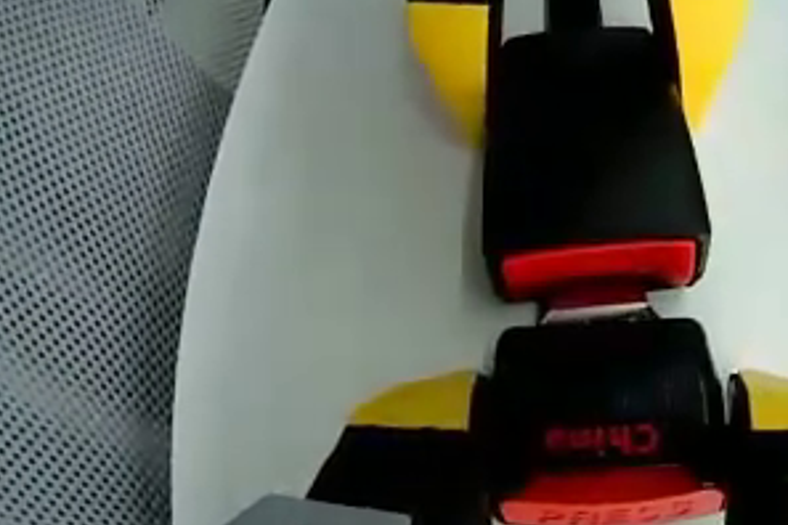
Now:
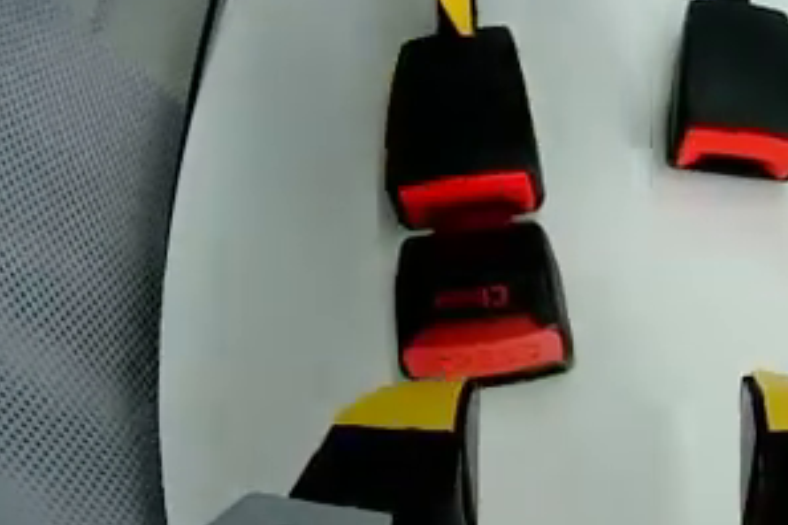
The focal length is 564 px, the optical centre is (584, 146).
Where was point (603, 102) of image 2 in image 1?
[774, 135]
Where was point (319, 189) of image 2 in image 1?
[407, 228]
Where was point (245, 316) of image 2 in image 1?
[303, 389]
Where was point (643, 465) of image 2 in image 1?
out of view
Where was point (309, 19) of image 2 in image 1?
[396, 5]
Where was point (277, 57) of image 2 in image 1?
[354, 49]
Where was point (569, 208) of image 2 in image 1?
[738, 273]
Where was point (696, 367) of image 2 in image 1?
out of view
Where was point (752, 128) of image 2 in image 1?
out of view
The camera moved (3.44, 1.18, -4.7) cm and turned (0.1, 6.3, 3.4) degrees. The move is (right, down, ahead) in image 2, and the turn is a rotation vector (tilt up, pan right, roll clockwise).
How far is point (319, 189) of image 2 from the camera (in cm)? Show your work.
Match in image 1: (407, 228)
Lens distortion: too large to triangulate
Estimated depth ≈ 20.2 cm
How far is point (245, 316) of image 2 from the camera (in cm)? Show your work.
Match in image 1: (303, 389)
Lens distortion: too large to triangulate
Estimated depth ≈ 17.1 cm
